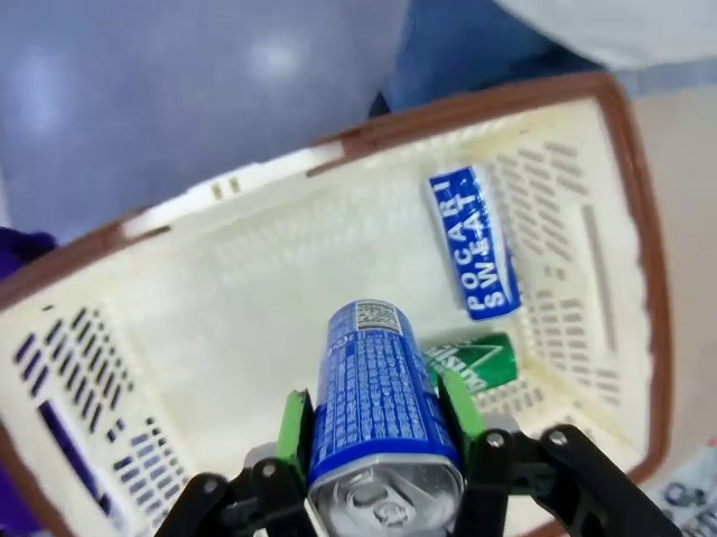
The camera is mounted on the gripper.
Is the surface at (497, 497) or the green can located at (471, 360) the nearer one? surface at (497, 497)
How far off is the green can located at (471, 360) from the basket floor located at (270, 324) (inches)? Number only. 7.1
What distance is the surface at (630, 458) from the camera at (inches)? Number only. 8.4
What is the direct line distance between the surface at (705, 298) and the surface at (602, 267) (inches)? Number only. 15.8
